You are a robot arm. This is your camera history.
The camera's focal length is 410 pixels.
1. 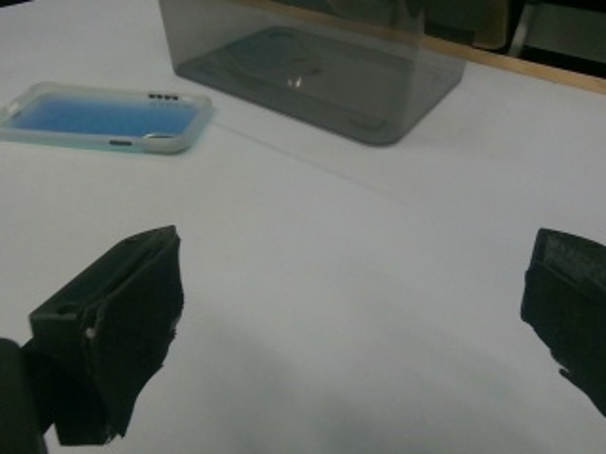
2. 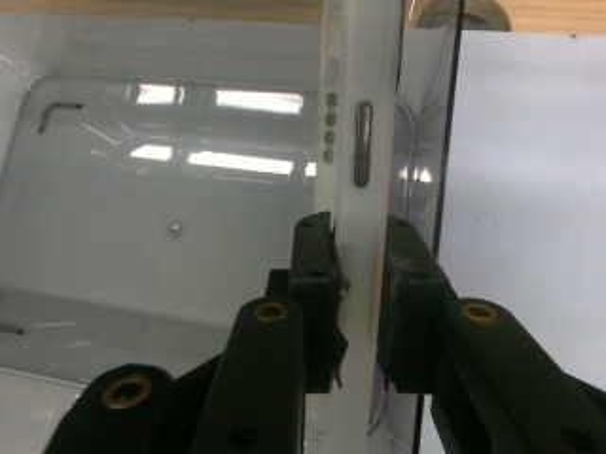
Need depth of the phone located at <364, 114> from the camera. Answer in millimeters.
Looks like 76mm.
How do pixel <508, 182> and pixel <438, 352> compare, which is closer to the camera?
Closer: pixel <438, 352>
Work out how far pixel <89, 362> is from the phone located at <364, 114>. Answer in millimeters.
~198mm
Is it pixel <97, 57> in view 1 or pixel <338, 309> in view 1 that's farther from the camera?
Pixel <97, 57> in view 1 is more distant.
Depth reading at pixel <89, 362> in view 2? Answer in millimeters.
Depth: 207mm.
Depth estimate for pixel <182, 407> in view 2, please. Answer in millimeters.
62mm, roughly.
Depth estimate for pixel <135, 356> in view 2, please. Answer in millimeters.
205mm from the camera.
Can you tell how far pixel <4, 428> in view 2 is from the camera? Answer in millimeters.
209mm or so.
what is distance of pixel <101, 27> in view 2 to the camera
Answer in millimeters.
It's 242mm away.
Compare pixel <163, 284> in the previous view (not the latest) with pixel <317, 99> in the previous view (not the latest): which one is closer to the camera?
Should be pixel <163, 284> in the previous view (not the latest).
